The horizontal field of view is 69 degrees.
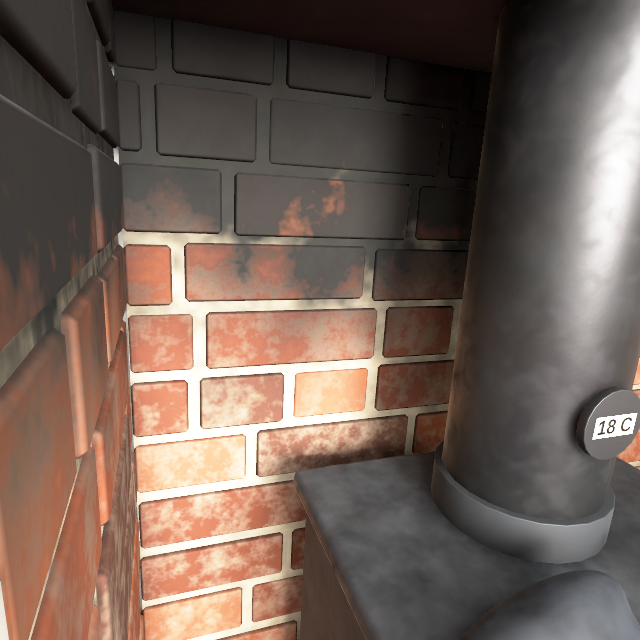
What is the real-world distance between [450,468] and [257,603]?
1.232ft

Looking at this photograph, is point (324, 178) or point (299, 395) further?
point (299, 395)

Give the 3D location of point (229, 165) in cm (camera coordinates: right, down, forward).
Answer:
(-9.5, -16.1, 48.6)

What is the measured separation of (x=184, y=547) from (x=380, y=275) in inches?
16.45

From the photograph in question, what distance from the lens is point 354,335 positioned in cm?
57.7

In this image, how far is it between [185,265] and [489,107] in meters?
0.326

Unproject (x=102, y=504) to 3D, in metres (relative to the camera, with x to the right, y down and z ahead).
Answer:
(-0.125, 0.106, 0.267)

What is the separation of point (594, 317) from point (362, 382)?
30.7 centimetres

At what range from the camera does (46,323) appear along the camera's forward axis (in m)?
0.164

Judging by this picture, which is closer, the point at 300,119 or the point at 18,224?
the point at 18,224

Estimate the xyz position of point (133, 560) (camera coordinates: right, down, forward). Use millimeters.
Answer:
(-187, 241, 465)

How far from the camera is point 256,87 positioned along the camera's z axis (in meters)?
0.475

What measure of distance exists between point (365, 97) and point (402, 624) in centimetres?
49.5

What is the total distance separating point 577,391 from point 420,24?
341mm

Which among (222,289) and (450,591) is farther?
(222,289)

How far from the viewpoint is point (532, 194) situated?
1.133 feet

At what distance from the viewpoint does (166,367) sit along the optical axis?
1.688 feet

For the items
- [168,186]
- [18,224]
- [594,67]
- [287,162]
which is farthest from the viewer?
[287,162]

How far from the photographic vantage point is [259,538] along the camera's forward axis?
61.0 cm

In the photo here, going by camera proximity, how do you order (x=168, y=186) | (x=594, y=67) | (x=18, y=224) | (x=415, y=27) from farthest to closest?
1. (x=168, y=186)
2. (x=415, y=27)
3. (x=594, y=67)
4. (x=18, y=224)

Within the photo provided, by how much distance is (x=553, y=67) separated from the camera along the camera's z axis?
32.4cm

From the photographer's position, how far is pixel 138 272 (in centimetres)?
47.9

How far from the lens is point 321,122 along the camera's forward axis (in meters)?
0.502
